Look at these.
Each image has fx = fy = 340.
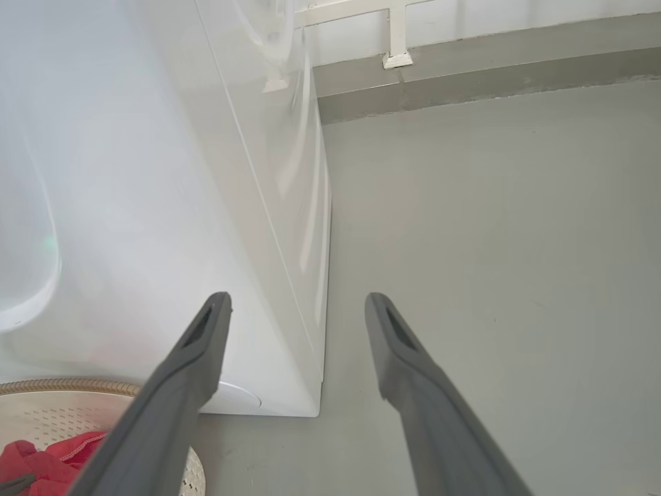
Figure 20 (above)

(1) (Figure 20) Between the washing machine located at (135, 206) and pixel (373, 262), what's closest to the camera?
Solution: The washing machine located at (135, 206), I think.
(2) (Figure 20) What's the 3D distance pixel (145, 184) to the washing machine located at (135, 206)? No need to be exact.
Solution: Roughly 17 mm in a straight line.
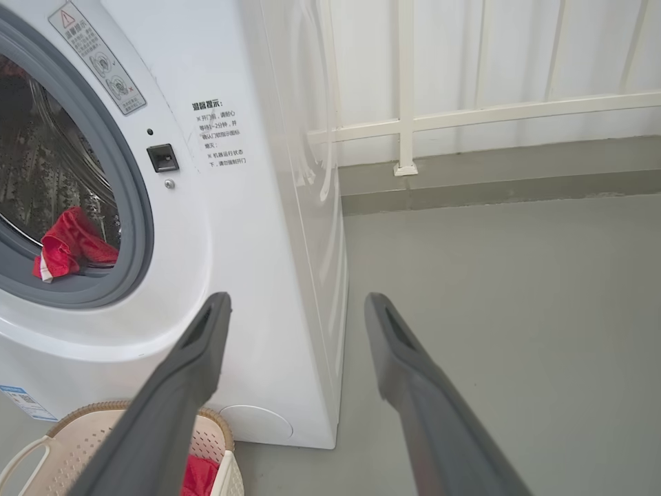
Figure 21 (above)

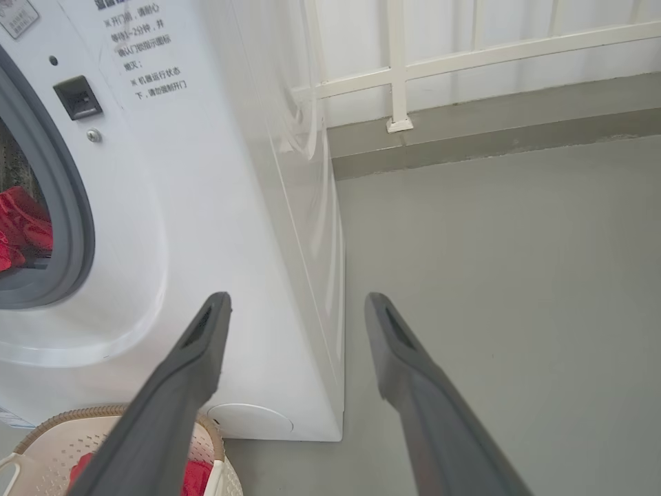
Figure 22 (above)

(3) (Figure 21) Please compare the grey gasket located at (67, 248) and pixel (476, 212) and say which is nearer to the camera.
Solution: the grey gasket located at (67, 248)
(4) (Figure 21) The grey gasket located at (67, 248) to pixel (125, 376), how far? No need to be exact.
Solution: It's about 196 mm.
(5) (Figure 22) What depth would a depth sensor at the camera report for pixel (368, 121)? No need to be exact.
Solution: Pixel (368, 121) sits about 1234 mm away.
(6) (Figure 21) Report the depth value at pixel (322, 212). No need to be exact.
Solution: Its depth is about 461 mm.
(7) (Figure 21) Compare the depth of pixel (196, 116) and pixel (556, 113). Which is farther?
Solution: Pixel (556, 113) is the farther one.
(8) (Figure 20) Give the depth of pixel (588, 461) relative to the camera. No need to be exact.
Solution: The depth is 344 mm.
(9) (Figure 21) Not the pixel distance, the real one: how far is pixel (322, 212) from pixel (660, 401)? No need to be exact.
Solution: Close to 592 mm.
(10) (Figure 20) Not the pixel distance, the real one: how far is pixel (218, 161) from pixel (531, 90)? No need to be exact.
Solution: Estimated: 995 mm.
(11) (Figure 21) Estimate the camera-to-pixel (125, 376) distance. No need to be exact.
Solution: 432 mm.
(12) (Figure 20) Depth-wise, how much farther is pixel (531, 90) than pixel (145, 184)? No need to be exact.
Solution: Roughly 759 mm farther from the camera.
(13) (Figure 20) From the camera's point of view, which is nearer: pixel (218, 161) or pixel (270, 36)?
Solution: The nearer one is pixel (218, 161).
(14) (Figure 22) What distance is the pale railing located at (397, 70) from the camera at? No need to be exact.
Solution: 1060 mm, roughly.
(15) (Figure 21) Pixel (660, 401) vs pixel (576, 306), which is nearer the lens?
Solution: It's pixel (660, 401).
